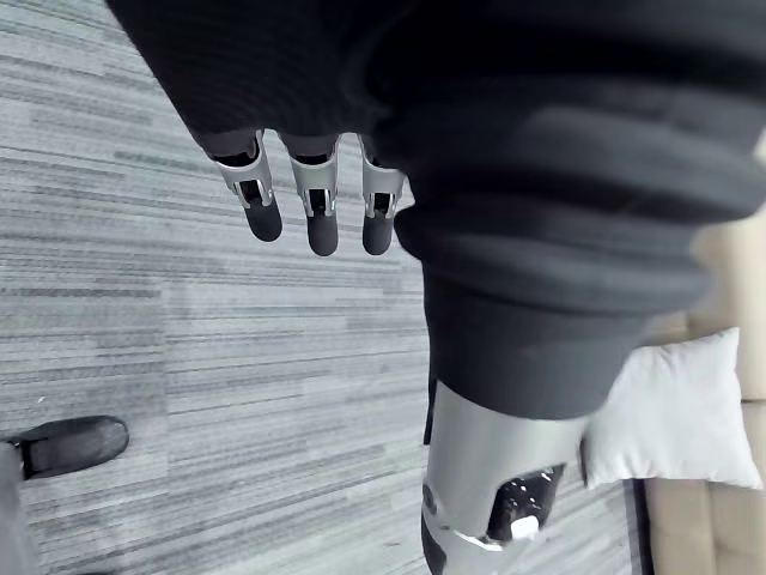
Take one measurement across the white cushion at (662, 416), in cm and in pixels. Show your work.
Real size ≈ 40.0 cm
Edges: (651, 346), (672, 479)
Size in pixels = √((672 - 651)² + (479 - 346)²) = 135 px
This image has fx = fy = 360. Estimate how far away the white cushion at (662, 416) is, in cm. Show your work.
Depth = focal length × real size / size in pixels = 360 × 40.0 / 135 = 106.7 cm
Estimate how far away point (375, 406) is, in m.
0.715
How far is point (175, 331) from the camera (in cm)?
54.7
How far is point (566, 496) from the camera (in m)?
1.046
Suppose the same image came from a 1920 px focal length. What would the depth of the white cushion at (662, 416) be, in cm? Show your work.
Depth = focal length × real size / size in pixels = 1920 × 40.0 / 135 = 568.9 cm
